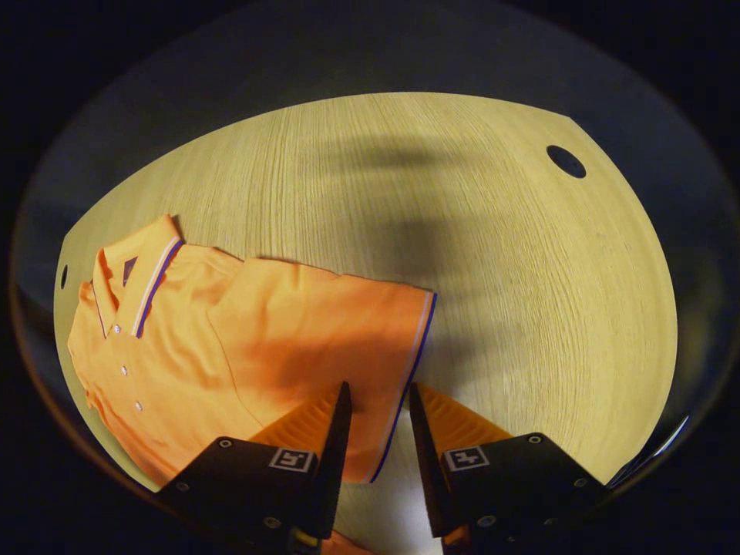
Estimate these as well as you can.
more remote of the orange polo shirt seen at (227,347) and point (463,439):
the orange polo shirt seen at (227,347)
the wooden table seen at (496,254) depth estimate:
0.152 meters
point (422,321) distance from viewpoint:
0.140 meters
distance from camera to point (201,251):
0.157 meters
camera range to point (455,244):
0.155 meters
point (531,181) z distance from camera:
0.171 meters
